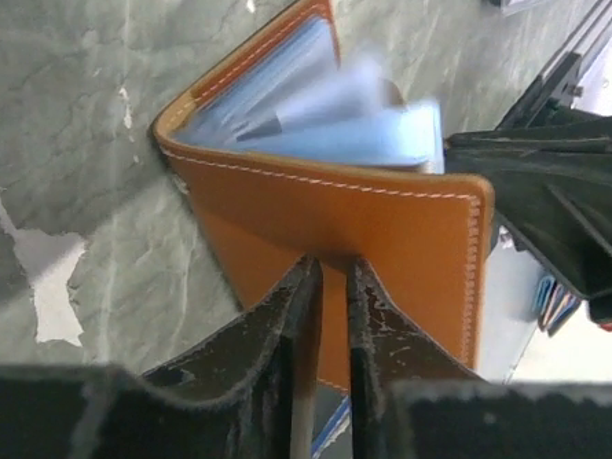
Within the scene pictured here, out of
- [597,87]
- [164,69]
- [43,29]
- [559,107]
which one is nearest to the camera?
[43,29]

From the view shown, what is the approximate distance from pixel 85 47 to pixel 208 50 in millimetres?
37

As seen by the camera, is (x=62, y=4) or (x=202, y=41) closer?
(x=62, y=4)

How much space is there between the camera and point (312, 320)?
0.438 ft

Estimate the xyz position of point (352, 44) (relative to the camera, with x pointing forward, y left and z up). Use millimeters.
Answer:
(216, -18, 69)

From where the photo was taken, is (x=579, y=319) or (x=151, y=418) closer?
(x=151, y=418)

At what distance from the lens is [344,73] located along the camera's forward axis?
202 millimetres

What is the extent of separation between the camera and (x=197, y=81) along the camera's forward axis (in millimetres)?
161

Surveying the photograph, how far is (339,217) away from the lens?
142mm

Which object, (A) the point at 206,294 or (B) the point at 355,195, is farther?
(A) the point at 206,294

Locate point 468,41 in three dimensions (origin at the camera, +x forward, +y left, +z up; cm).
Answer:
(30.3, -8.6, 9.9)

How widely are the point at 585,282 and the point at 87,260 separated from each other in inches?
6.59

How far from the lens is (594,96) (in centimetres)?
66.0

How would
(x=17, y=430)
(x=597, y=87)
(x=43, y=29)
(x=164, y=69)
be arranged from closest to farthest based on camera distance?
(x=17, y=430), (x=43, y=29), (x=164, y=69), (x=597, y=87)

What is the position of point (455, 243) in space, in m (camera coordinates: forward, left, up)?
(0.133, -0.034, -0.003)

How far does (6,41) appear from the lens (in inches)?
4.66

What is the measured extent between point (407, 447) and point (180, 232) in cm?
15.1

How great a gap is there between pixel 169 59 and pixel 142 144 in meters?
0.023

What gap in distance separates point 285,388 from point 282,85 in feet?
0.377

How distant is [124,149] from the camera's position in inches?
5.93

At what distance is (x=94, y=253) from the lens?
0.155 metres

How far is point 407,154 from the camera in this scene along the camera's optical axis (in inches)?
6.24

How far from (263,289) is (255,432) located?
0.386 ft
